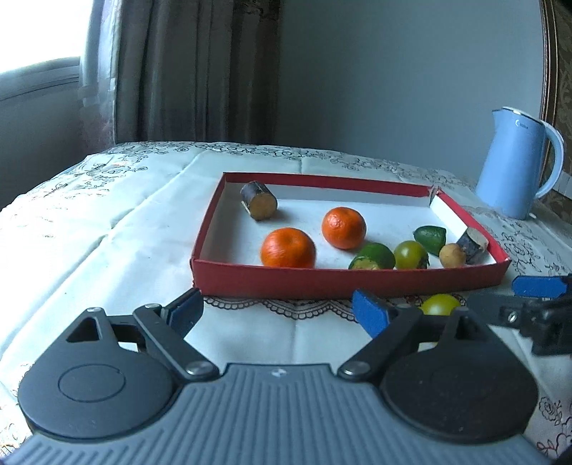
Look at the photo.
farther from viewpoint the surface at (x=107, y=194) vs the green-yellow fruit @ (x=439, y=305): The surface at (x=107, y=194)
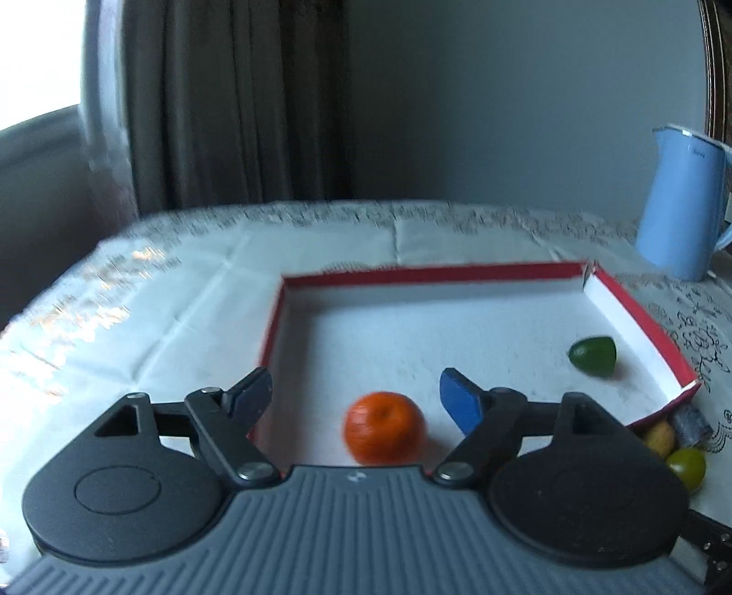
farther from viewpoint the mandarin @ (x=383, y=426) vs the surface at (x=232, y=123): The surface at (x=232, y=123)
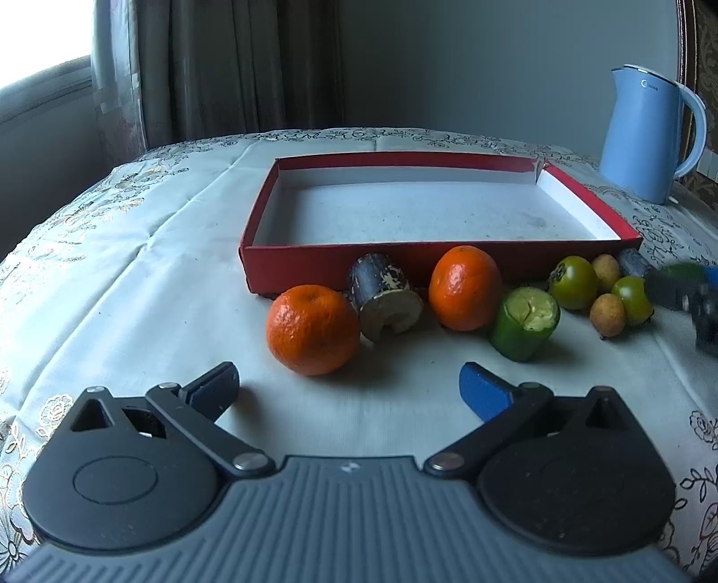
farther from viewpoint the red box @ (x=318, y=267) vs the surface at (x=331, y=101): The surface at (x=331, y=101)
